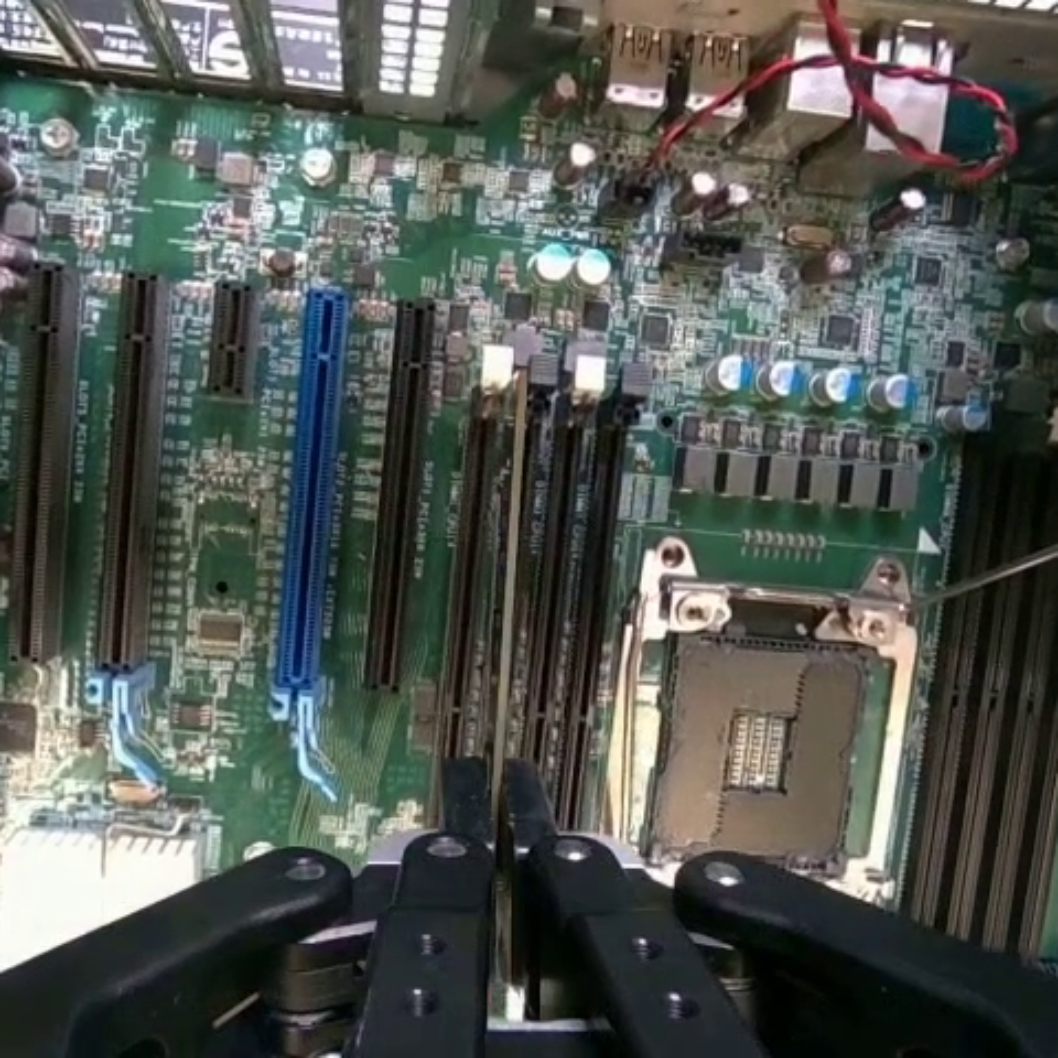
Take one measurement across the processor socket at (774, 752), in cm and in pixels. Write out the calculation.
Actual span ≈ 5.0 cm
Endpoints: (664, 739), (852, 762)
Span in the image = √((852 - 664)² + (762 - 739)²) = 189 px
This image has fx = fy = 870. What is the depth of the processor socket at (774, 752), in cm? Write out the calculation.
Depth = focal length × actual span / span in the image = 870 × 5.0 / 189 = 23.0 cm
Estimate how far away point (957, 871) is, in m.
0.220
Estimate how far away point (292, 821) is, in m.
0.211
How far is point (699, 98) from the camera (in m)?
0.188
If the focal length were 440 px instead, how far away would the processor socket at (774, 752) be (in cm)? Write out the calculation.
Depth = focal length × actual span / span in the image = 440 × 5.0 / 189 = 11.6 cm
